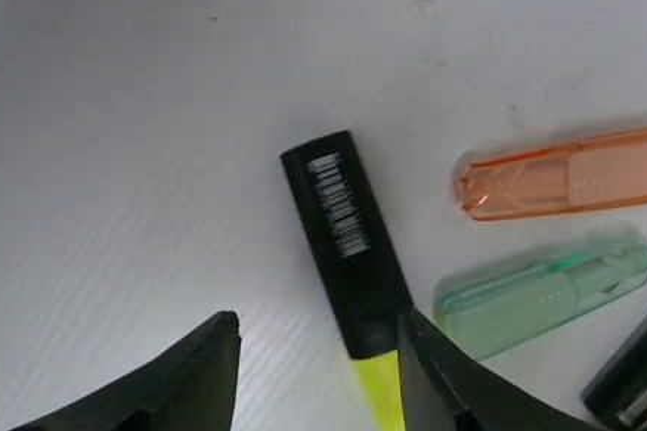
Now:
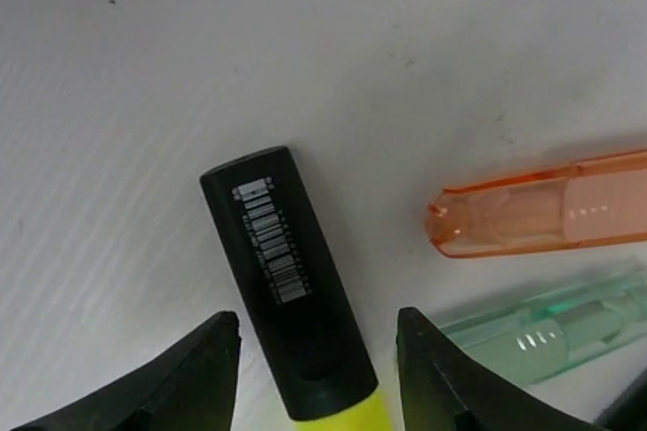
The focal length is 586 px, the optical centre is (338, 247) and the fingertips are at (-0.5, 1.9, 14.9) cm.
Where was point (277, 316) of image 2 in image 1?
[341, 268]
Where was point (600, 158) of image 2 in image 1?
[595, 137]
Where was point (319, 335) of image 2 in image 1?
[376, 283]
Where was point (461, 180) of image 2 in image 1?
[485, 157]
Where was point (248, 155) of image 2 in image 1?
[319, 137]
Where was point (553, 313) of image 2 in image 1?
[563, 268]
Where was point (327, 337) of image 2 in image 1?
[381, 285]
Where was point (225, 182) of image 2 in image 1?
[301, 157]
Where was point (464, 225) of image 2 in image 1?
[489, 193]
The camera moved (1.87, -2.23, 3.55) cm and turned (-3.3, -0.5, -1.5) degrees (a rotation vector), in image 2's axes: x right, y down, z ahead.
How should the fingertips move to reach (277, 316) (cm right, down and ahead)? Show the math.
Same point in image 1: (341, 268)
Lens distortion: small
Without the rotation = (341, 268) rotated by (3.3, 0.5, 1.5) degrees = (346, 234)
Shift in y = 234 - 316 = -82 px
Pixels from centre = 234 - 247 = -13 px
Depth = (focal length * move down - pixels from centre * move ahead) / shift = (586 * (-2.23) - (-13) * 3.55) / (-82) = (-1306.78 - (-46.15)) / (-82) = -1260.63 / (-82) = 15.4 cm
Right of the camera = (x - centre x) * depth / focal length = (277 - 338) * 15.4 / 586 = -1.6 cm
Down from the camera = (y - centre y) * depth / focal length = (316 - 247) * 15.4 / 586 = 1.8 cm
From the fingertips = (right, down, depth) - fingertips = (-1.6, 1.8, 15.4) - (-0.5, 1.9, 14.9) = (-1.1, -0.1, 0.5) cm
If I closed now, would that point be between the fingertips? yes
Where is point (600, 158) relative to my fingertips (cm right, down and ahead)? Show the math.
Same point in image 1: (595, 137)
Lens distortion: small
Without the rotation = (595, 137) rotated by (3.3, 0.5, 1.5) degrees = (608, 108)
Shift in y = 108 - 158 = -50 px
Pixels from centre = 108 - 247 = -139 px
Depth = (focal length * move down - pixels from centre * move ahead) / shift = (586 * (-2.23) - (-139) * 3.55) / (-50) = (-1306.78 - (-493.45)) / (-50) = -813.33 / (-50) = 16.3 cm
Right of the camera = (x - centre x) * depth / focal length = (600 - 338) * 16.3 / 586 = 7.3 cm
Down from the camera = (y - centre y) * depth / focal length = (158 - 247) * 16.3 / 586 = -2.5 cm
From the fingertips = (right, down, depth) - fingertips = (7.3, -2.5, 16.3) - (-0.5, 1.9, 14.9) = (7.8, -4.4, 1.4) cm
If I closed now, would that point be between the fingertips? no
